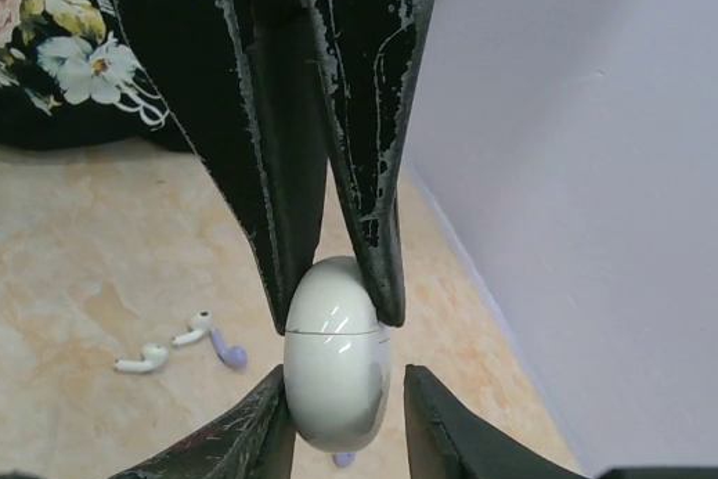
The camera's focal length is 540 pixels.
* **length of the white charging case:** 5 cm
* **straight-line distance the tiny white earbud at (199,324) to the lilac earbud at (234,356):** 3 cm
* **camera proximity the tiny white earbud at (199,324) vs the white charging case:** the white charging case
